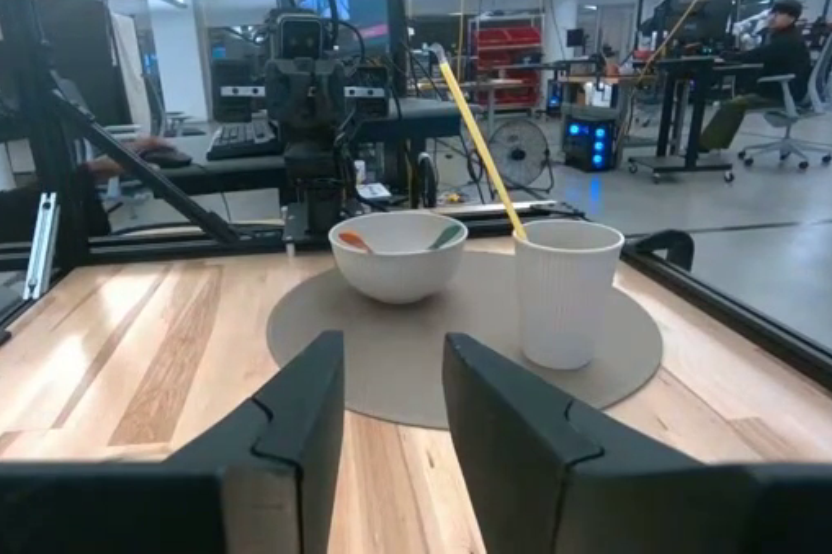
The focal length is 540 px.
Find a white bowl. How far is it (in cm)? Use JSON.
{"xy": [402, 273], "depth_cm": 53.1}
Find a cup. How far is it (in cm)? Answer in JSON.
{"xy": [566, 259], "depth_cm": 39.5}
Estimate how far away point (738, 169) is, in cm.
517.1
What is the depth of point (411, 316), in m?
0.55
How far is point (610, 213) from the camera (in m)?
4.09
